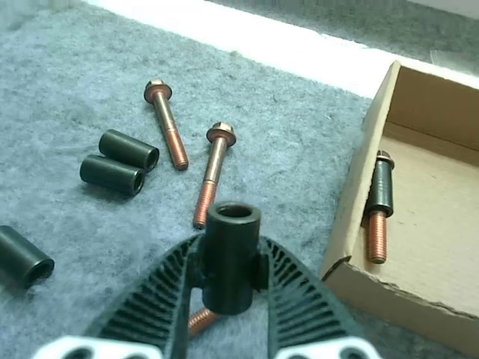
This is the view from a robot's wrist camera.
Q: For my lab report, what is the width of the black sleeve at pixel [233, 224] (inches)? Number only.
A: 0.8
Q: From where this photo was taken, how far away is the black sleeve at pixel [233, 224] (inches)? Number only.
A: 4.4
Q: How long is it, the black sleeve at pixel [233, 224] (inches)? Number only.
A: 1.5
